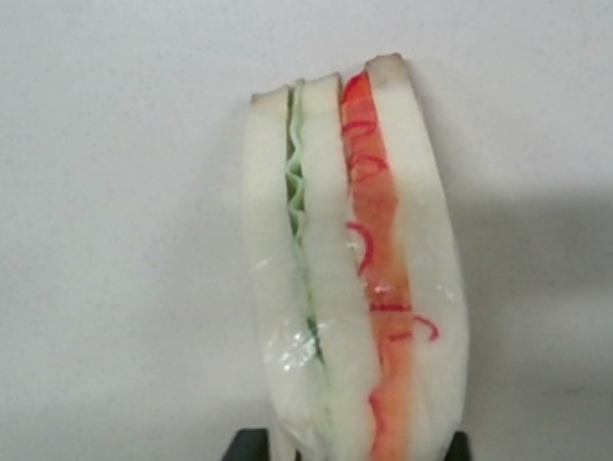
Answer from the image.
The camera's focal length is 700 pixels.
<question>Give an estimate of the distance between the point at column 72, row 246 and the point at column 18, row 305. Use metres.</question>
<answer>0.028 metres</answer>
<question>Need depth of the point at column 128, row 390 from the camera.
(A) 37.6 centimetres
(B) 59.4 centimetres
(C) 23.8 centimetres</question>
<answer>C</answer>
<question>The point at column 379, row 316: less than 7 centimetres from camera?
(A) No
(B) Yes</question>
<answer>A</answer>
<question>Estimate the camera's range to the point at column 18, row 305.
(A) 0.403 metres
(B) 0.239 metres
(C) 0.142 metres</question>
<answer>B</answer>
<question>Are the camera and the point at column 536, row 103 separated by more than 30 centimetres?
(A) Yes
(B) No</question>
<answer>B</answer>
